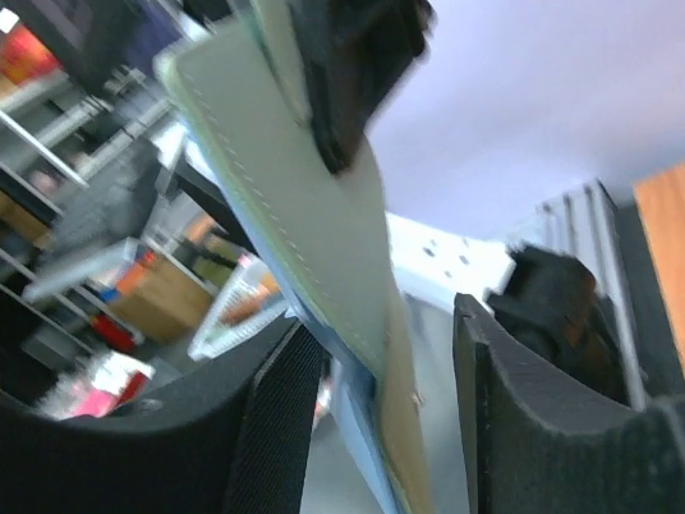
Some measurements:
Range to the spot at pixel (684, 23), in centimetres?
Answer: 53.4
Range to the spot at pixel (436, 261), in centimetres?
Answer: 44.2
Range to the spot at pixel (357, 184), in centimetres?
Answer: 15.9
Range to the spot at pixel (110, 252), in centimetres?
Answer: 57.1
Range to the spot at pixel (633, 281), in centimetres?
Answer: 54.1
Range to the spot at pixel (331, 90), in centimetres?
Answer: 14.3
